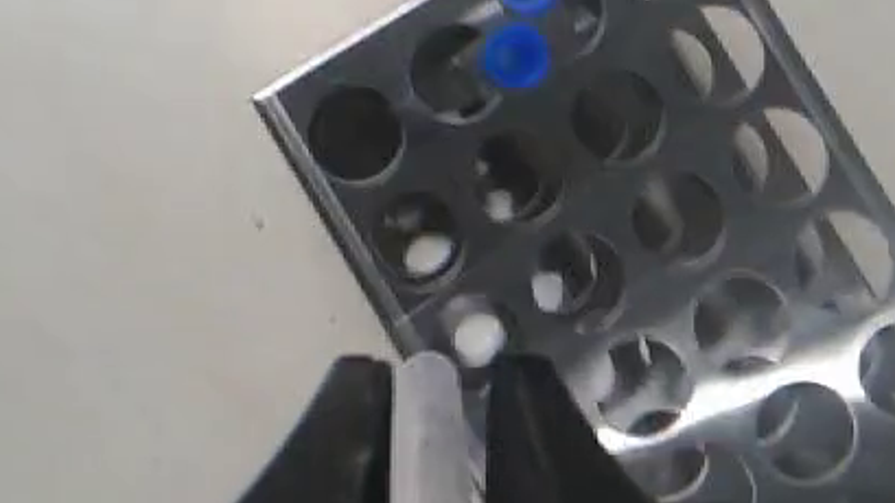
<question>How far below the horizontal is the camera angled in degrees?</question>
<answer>approximately 86 deg</answer>
